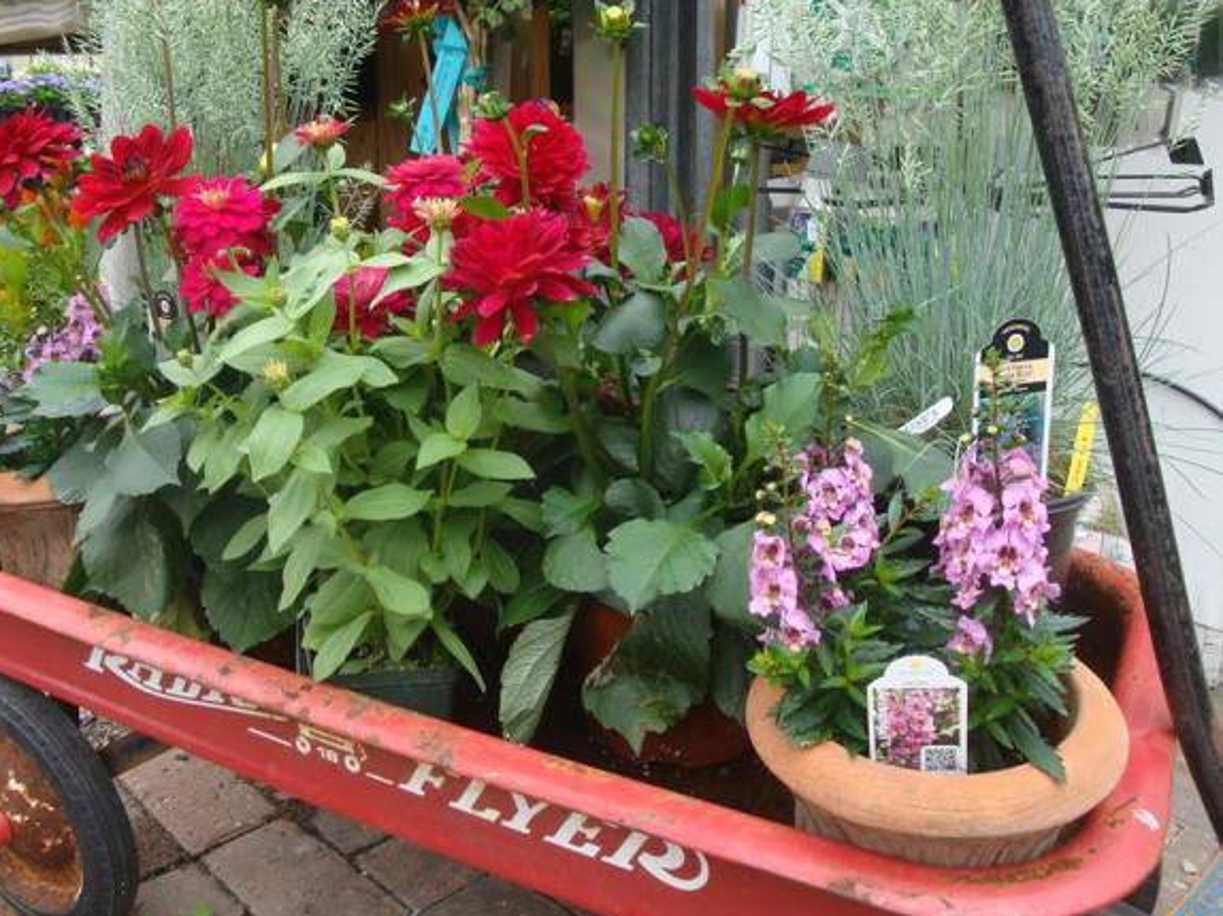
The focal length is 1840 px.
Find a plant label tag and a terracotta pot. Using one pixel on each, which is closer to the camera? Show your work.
Plant label tag: pixel (1019, 384), depth ≈ 146.5 cm
Terracotta pot: pixel (947, 799), depth ≈ 124.8 cm
Depths: 124.8 < 146.5
Answer: terracotta pot
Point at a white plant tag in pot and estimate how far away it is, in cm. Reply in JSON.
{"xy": [919, 716], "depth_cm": 131.3}
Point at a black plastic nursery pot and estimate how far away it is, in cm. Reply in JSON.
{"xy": [410, 689], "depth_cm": 163.2}
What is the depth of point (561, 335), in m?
1.578
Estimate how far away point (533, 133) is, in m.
1.584
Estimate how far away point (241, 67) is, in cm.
232.5
